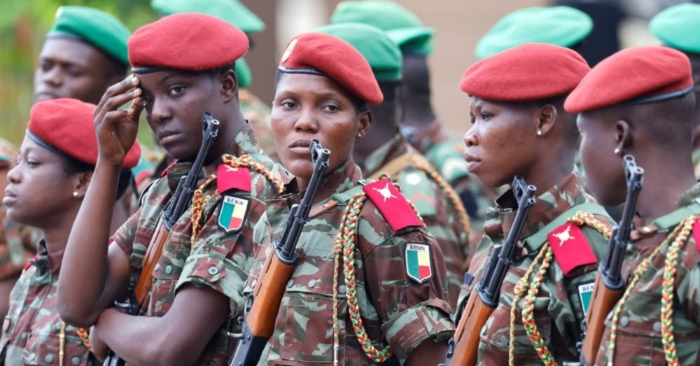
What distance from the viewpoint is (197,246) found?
10141 millimetres

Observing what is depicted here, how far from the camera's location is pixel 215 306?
998cm

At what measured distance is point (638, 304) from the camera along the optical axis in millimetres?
8023

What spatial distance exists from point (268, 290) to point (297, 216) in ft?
1.06

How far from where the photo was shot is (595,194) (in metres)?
8.77

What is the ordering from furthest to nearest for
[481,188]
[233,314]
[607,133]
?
[481,188] > [233,314] > [607,133]

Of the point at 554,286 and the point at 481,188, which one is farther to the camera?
the point at 481,188

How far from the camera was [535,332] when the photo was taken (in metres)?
8.84

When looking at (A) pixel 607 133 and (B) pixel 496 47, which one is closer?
(A) pixel 607 133

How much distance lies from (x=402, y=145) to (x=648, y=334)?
23.6 feet

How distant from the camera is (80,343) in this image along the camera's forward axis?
11.9m

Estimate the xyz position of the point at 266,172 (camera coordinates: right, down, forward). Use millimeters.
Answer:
(-356, -45, 10578)

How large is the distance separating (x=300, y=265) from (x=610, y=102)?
61.2 inches

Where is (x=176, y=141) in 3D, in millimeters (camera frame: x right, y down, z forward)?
(-739, -175, 10547)

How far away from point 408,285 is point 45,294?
11.8 feet

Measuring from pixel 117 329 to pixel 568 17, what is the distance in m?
7.15

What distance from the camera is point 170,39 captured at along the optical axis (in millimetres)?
10508

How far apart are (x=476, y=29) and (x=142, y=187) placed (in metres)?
17.5

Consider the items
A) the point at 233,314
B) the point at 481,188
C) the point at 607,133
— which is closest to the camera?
the point at 607,133

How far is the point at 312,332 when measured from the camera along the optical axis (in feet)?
30.0

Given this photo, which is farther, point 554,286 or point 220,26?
point 220,26

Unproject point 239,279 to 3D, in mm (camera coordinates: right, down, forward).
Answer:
(-445, 390, 10031)

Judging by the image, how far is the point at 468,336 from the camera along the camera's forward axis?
30.0 ft
